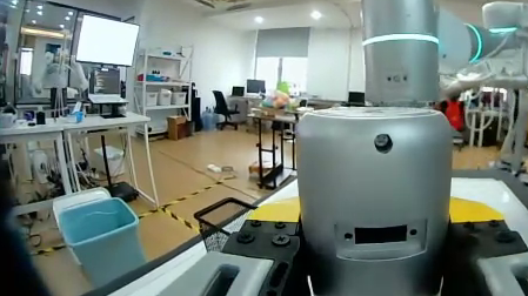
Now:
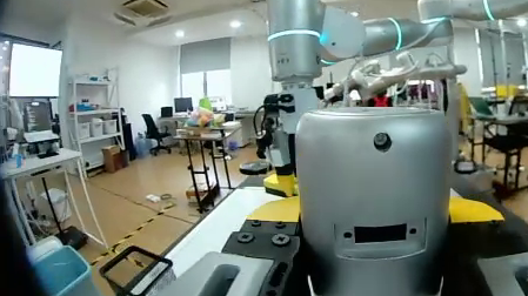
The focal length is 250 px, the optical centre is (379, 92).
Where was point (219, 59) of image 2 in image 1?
[296, 47]
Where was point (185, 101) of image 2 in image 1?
[258, 83]
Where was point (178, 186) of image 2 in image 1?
[240, 160]
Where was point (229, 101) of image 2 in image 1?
[303, 88]
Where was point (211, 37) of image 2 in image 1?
[290, 25]
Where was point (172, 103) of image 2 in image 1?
[244, 84]
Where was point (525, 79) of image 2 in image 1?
out of view
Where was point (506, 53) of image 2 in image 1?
out of view
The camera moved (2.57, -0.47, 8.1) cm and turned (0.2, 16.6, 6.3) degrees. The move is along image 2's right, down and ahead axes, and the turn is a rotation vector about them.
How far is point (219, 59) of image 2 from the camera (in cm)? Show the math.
In image 1: (296, 47)
Lens distortion: too large to triangulate
Depth by eye ≈ 436.0 cm
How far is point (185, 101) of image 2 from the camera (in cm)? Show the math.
In image 1: (258, 83)
Lens distortion: too large to triangulate
Depth by eye ≈ 415.8 cm
